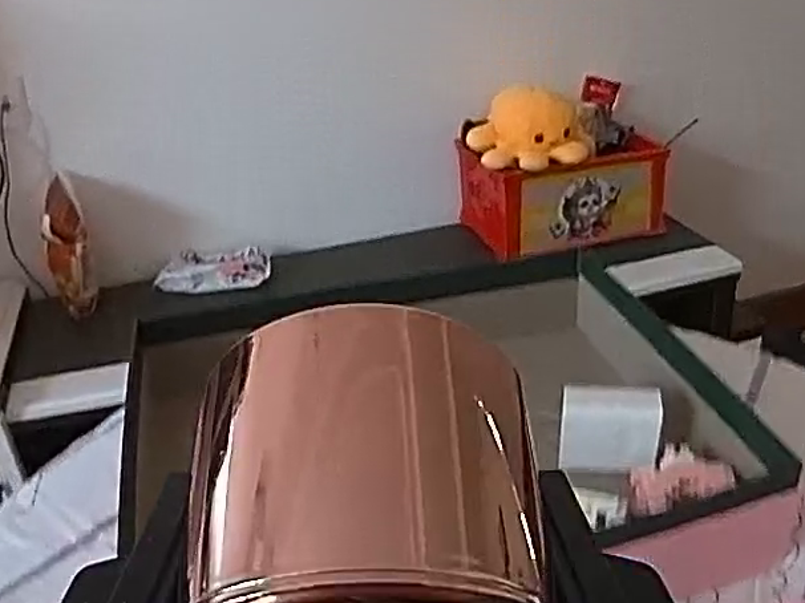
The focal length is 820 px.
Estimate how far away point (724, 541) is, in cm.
30.1
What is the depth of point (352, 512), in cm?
8.1
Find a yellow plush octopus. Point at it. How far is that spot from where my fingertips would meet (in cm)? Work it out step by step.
Where the fingertips would meet: pixel (356, 494), depth ≈ 13.1 cm
Yellow plush octopus: pixel (528, 128), depth ≈ 127.9 cm
Ahead = object depth - fingertip depth = 127.9 - 13.1 = 114.8 cm
Right of the fingertips ≈ 27.2 cm
Down from the fingertips ≈ -27.9 cm
Distance = √(ahead² + right² + down²) = √(114.8² + 27.2² + (-27.9)²) = 121.2 cm
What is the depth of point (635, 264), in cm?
129.4
